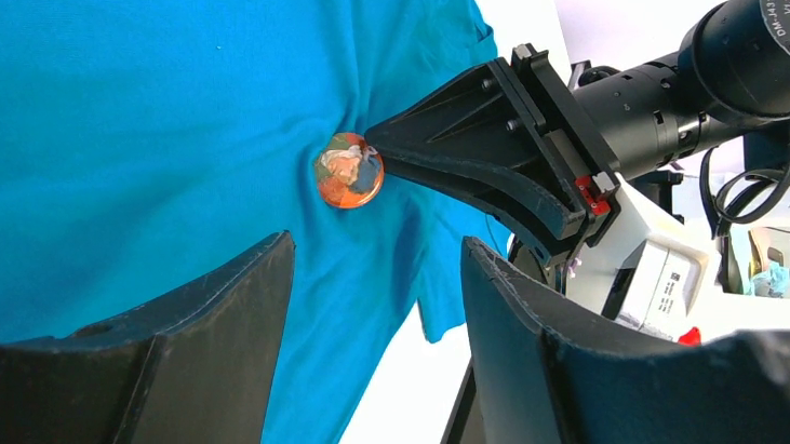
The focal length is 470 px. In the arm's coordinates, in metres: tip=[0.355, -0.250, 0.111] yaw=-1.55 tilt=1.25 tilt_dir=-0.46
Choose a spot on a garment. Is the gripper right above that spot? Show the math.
Garment: at (163, 55)
Going straight down, the gripper lands at: (200, 241)
Error right in the image: about -0.022 m
Error up in the image: about 0.077 m
Image right, in the arm's axes = (cos(yaw), sin(yaw)) = (cos(-1.55), sin(-1.55)) = (0.021, -1.000)
Image up, in the arm's axes = (-sin(yaw), cos(yaw)) = (1.000, 0.021)
Move = error right * image right + error up * image up = -0.022 * (0.021, -1.000) + 0.077 * (1.000, 0.021) = (0.077, 0.024) m
Target = tip + move = (0.355, -0.250) + (0.077, 0.024) = (0.432, -0.226) m
Distance to move = sqrt(0.077^2 + 0.024^2) = 0.081 m
Lined up (within 0.02 m)? 0.081 >= 0.02, so no
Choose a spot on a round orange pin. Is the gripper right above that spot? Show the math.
Round orange pin: at (348, 162)
Going straight down, the gripper lands at: (200, 241)
Error right in the image: about 0.079 m
Error up in the image: about 0.044 m
Image right, in the arm's axes = (cos(yaw), sin(yaw)) = (cos(-1.55), sin(-1.55)) = (0.021, -1.000)
Image up, in the arm's axes = (-sin(yaw), cos(yaw)) = (1.000, 0.021)
Move = error right * image right + error up * image up = 0.079 * (0.021, -1.000) + 0.044 * (1.000, 0.021) = (0.046, -0.078) m
Target = tip + move = (0.355, -0.250) + (0.046, -0.078) = (0.401, -0.328) m
Distance to move = sqrt(0.046^2 + (-0.078)^2) = 0.091 m
Lined up (within 0.02 m)? 0.091 >= 0.02, so no
